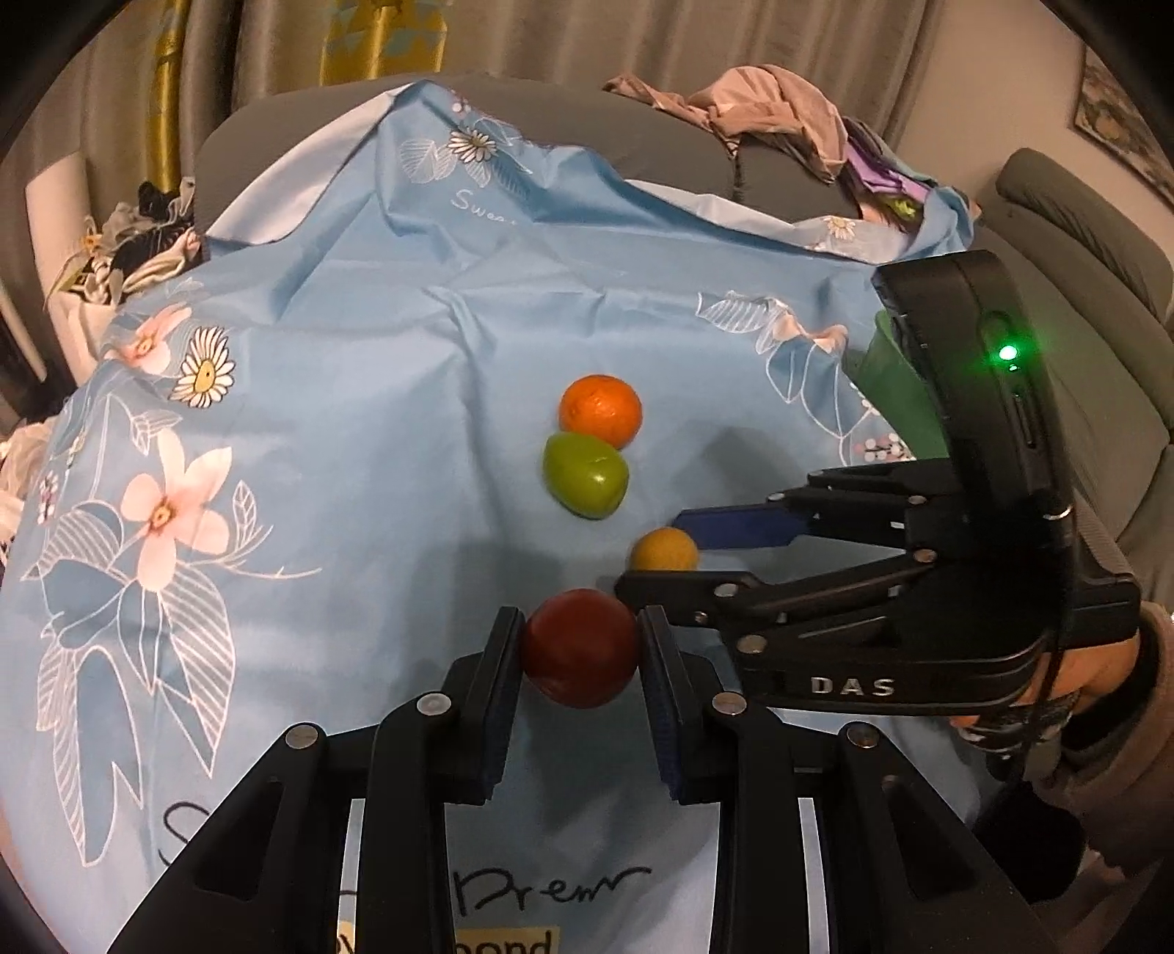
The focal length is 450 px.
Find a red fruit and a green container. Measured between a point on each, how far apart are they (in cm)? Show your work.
Red fruit: at (579, 646), depth ≈ 10.3 cm
Green container: at (906, 400), depth ≈ 25.5 cm
Difference in the image plane ≈ 25.2 cm
Depth difference = 25.5 - 10.3 = 15.2 cm
Total distance = √(difference in the image plane² + depth difference²) = √(25.2² + 15.2²) = 29.4 cm
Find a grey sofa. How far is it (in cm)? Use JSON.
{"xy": [783, 180], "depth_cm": 53.1}
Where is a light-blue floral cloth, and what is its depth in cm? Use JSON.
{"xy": [352, 456], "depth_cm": 19.9}
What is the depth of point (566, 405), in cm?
22.1
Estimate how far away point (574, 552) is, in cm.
19.2
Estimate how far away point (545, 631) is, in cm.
10.6
